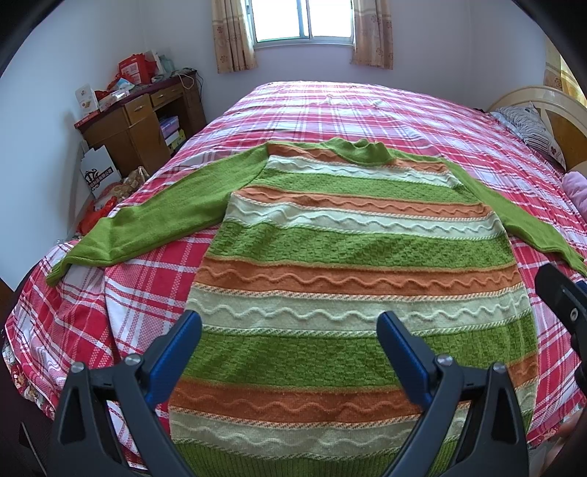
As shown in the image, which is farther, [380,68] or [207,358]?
[380,68]

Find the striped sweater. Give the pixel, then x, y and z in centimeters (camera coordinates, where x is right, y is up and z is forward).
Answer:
(352, 257), at (6.3, -0.7, 21.0)

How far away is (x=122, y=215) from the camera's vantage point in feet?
0.917

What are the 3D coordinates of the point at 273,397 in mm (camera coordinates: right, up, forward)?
(-9, -111, 144)

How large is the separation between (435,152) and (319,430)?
1.640ft

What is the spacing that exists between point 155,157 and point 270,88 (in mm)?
959

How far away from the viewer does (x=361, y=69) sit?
1411mm

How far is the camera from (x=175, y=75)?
1270 millimetres

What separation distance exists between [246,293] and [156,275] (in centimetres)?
11.0

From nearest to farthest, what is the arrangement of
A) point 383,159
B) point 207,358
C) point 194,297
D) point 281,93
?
1. point 207,358
2. point 194,297
3. point 383,159
4. point 281,93

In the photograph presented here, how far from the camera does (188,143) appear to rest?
19.34 inches

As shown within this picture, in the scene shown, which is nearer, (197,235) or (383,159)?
(197,235)

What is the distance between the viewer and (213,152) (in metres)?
0.371

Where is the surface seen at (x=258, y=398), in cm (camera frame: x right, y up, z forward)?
(-2.1, -11.3, 14.4)

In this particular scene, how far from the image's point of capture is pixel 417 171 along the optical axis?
314mm

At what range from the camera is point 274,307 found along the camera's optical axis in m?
0.187

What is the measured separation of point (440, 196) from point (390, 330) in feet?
0.900

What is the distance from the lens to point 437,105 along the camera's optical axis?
2.400 ft
